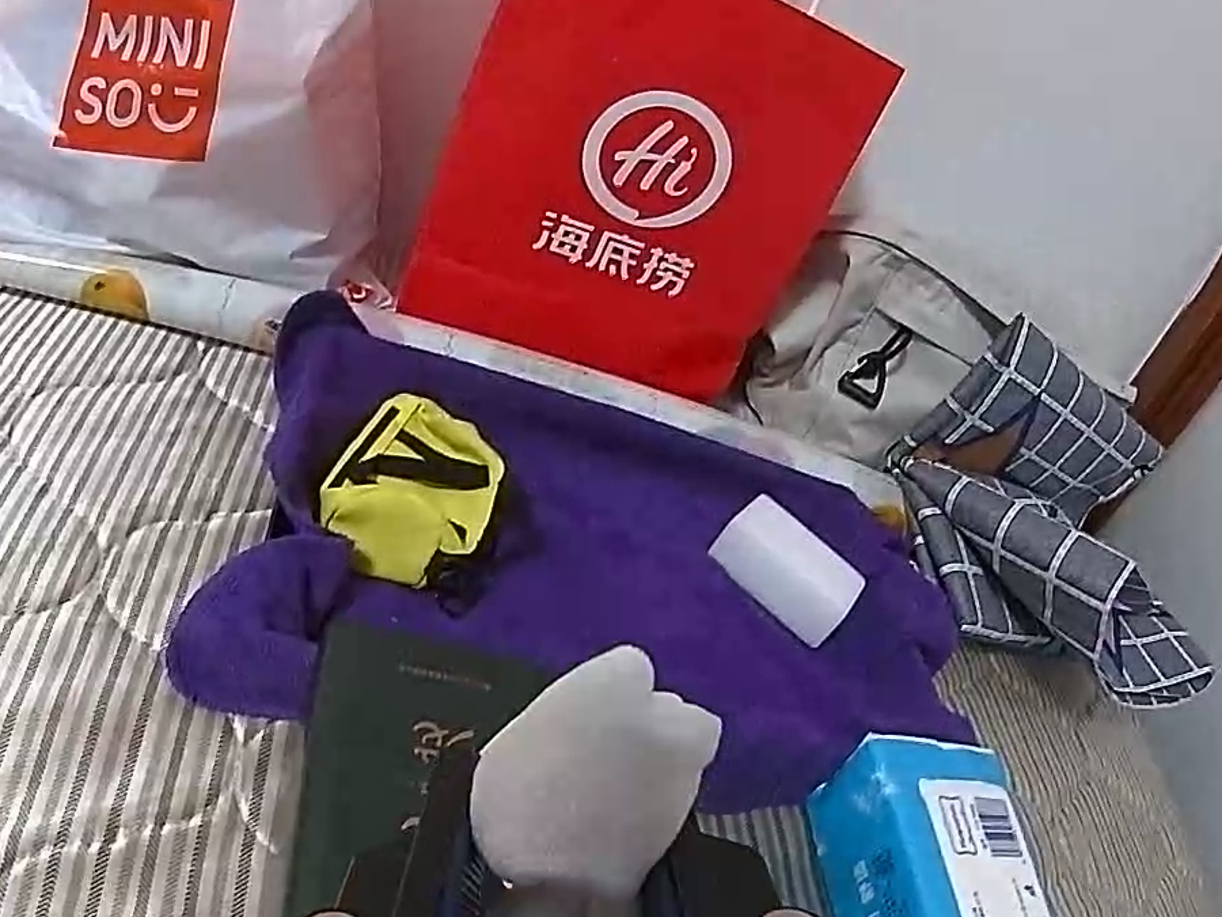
<question>In the camera image, which way does the gripper travel when it goes straight from the dark green book over to the white roll: left or right?</question>
<answer>right</answer>
<question>In a 1x2 grid whose cells are indexed by increasing x, which cell contains the white Miniso bag at <202, 26>, column 1 or column 0?</question>
<answer>column 0</answer>
<question>Which side of the dark green book is the inner side, facing the white roll, in the image, right or left?</question>
<answer>right</answer>
<question>Which way should the camera turn, left or right, for the grey backpack at <868, 352> to still be visible after whatever is at the centre of the current view has left the frame?</question>
<answer>right</answer>
